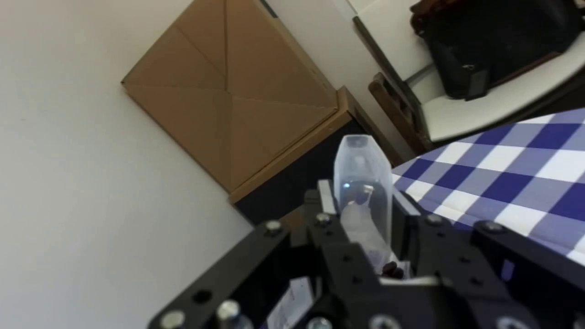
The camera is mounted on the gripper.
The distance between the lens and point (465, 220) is 397 millimeters.
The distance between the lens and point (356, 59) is 1426 millimeters.
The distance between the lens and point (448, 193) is 453 millimeters.
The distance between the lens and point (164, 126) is 1241 millimeters.
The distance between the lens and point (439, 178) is 493 millimeters.
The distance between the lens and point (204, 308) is 85 millimeters.
